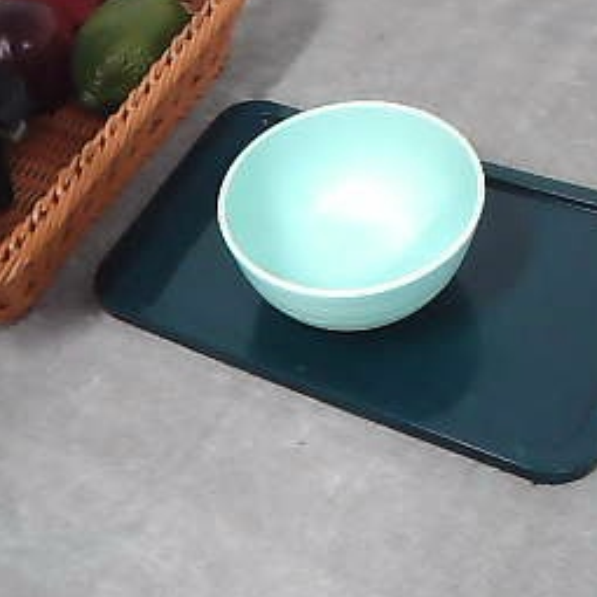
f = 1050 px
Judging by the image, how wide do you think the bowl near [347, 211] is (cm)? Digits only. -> 11.5
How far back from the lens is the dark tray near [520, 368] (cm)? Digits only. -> 47.7
